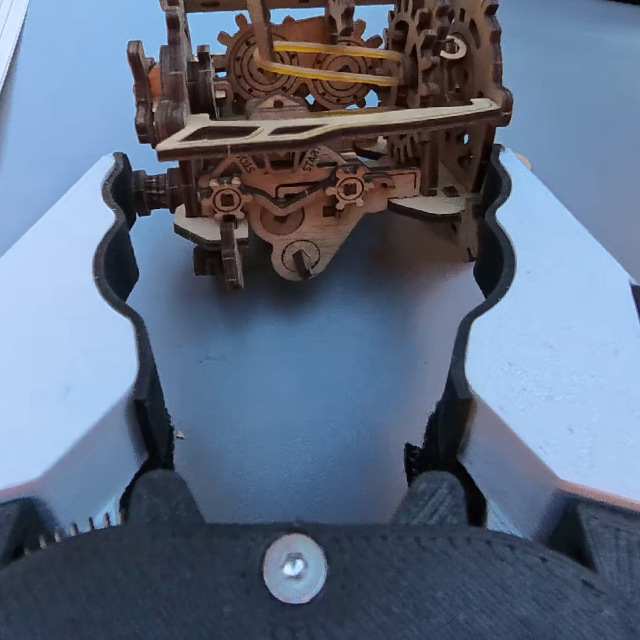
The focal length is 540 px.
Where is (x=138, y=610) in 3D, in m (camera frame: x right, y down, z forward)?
(-0.016, 0.024, 0.055)

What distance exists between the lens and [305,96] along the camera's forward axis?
13.3cm

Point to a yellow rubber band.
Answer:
[336,65]

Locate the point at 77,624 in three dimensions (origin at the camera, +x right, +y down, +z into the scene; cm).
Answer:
(-2.1, 2.5, 5.4)

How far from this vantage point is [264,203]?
0.12 metres

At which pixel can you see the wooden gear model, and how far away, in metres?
(322, 138), 0.102 metres

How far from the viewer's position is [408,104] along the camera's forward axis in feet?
0.41

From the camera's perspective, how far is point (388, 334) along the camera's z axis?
0.551 feet

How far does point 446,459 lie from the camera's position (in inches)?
6.17

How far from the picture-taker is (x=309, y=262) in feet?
0.46

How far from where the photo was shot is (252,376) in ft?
0.53

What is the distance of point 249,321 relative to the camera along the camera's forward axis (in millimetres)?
165
